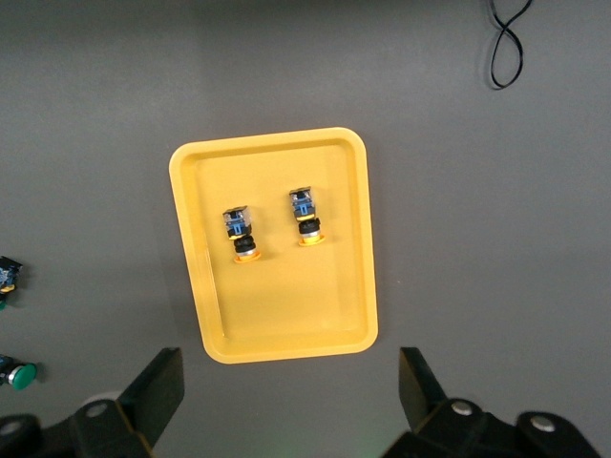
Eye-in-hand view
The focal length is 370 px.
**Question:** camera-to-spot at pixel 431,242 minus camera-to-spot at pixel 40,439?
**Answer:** 45.0 centimetres.

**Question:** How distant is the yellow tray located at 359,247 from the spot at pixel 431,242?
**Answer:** 11.0 centimetres.

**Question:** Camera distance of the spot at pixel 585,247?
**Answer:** 55.0 centimetres.

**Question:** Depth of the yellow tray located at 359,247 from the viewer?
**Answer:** 54.2 centimetres.

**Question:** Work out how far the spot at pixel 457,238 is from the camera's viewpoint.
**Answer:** 54.8 centimetres.

